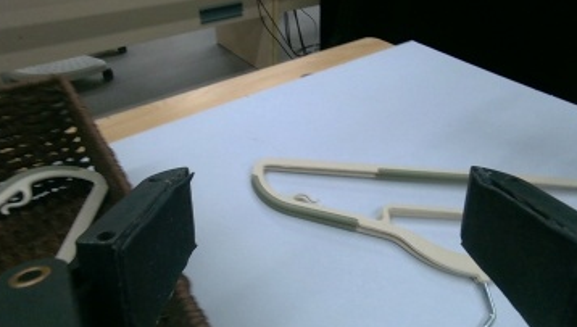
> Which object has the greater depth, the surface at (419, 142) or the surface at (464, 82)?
The surface at (464, 82).
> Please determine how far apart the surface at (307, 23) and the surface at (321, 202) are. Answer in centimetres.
183.8 cm.
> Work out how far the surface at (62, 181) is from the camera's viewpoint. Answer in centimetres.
34.1 cm.
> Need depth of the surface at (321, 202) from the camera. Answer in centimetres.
35.3 cm.
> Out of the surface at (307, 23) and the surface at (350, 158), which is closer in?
The surface at (350, 158).
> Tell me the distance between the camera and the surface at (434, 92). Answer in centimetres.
53.8 cm.
